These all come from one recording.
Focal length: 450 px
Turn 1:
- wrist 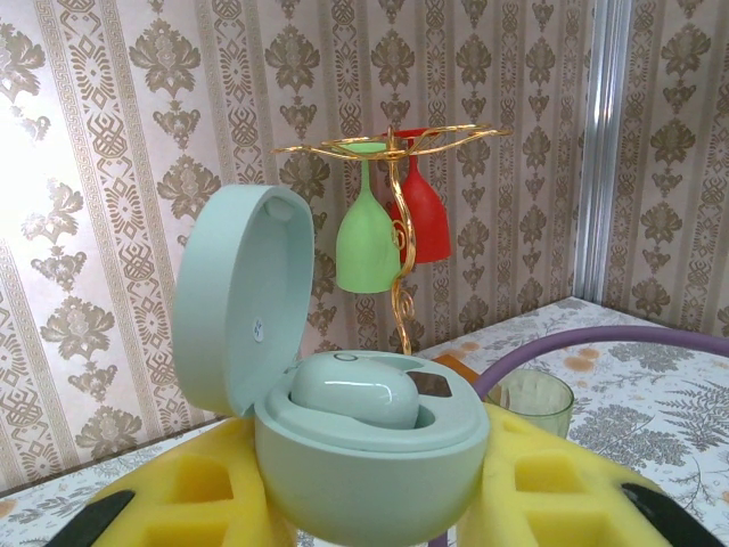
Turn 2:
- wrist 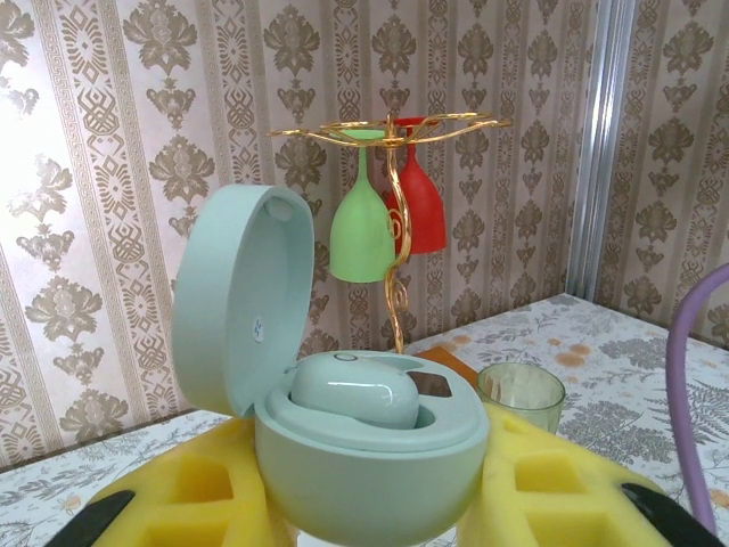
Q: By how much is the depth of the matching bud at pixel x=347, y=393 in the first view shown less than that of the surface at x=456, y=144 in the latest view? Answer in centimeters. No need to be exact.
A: 61 cm
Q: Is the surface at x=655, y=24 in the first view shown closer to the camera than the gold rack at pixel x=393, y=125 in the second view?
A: no
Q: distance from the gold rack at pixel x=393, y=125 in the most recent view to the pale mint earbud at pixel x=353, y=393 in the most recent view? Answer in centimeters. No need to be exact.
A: approx. 43 cm
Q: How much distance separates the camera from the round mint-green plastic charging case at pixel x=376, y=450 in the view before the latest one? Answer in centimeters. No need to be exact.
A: approx. 6 cm
